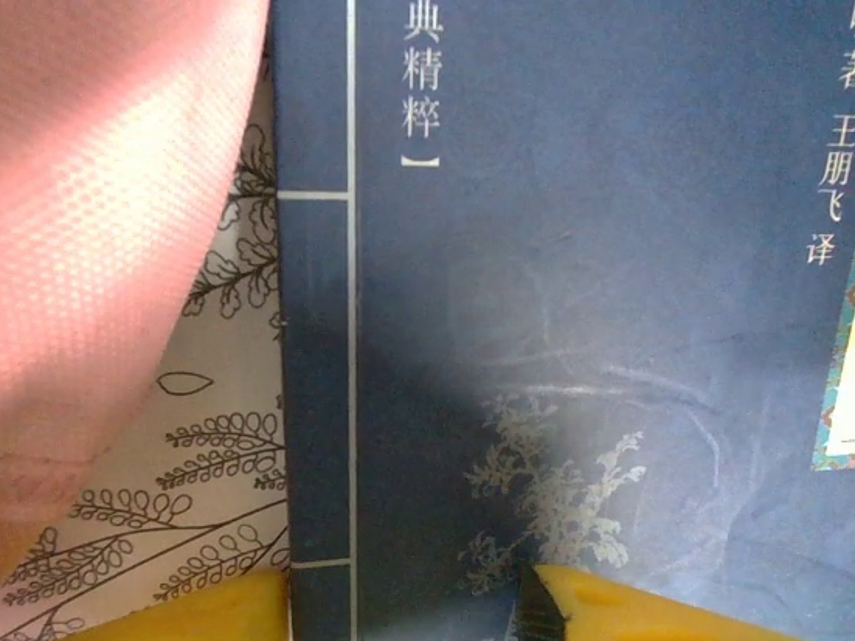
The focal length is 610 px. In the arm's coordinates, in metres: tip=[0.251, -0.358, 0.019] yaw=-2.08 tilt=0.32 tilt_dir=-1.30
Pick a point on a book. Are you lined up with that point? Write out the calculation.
Book: pixel (581, 228)
Where the gripper would land: (406, 594)
Error right in the picture ≈ 0.024 m
Error up in the picture ≈ 0.056 m
Picture right, in the arm's axes = (cos(yaw), sin(yaw)) = (cos(-2.08), sin(-2.08)) = (-0.487, -0.873)
Picture up, in the arm's axes = (-sin(yaw), cos(yaw)) = (0.873, -0.487)
Move = error right × picture right + error up × picture up = 0.024 × (-0.487, -0.873) + 0.056 × (0.873, -0.487) = (0.037, -0.048) m
Target = tip + move = (0.251, -0.358) + (0.037, -0.048) = (0.288, -0.406) m
Length of the move = √(0.037² + (-0.048)²) = 0.061 m
Lined up (within 0.02 m)? 0.061 ≥ 0.02, so no
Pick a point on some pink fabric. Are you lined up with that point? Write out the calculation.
Pink fabric: pixel (67, 131)
Where the gripper would land: (406, 594)
Error right in the picture ≈ -0.035 m
Error up in the picture ≈ 0.065 m
Picture right, in the arm's axes = (cos(yaw), sin(yaw)) = (cos(-2.08), sin(-2.08)) = (-0.487, -0.873)
Picture up, in the arm's axes = (-sin(yaw), cos(yaw)) = (0.873, -0.487)
Move = error right × picture right + error up × picture up = -0.035 × (-0.487, -0.873) + 0.065 × (0.873, -0.487) = (0.074, -0.001) m
Target = tip + move = (0.251, -0.358) + (0.074, -0.001) = (0.325, -0.359) m
Length of the move = √(0.074² + (-0.001)²) = 0.074 m
Lined up (within 0.02 m)? 0.074 ≥ 0.02, so no
